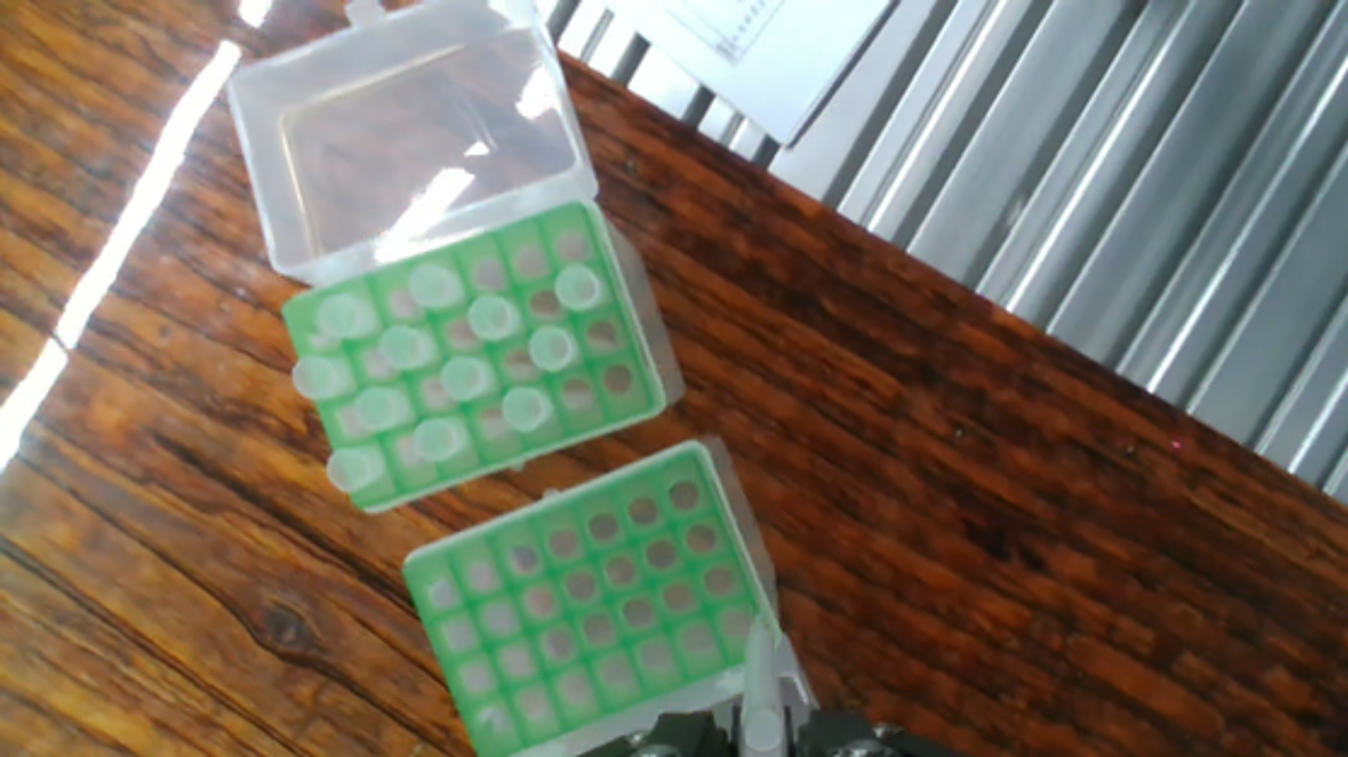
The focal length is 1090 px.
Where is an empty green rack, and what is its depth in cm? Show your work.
Position in the image: (594, 603)
Endpoints: (557, 495), (640, 702)
Span in the image = sqrt((640 - 557)**2 + (702 - 495)**2) = 223 px
True span ~ 8.4 cm
Depth = focal length * true span / span in the image = 1090 * 8.4 / 223 = 41.1 cm
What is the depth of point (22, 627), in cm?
55.6
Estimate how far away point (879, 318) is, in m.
0.540
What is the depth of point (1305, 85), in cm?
53.3
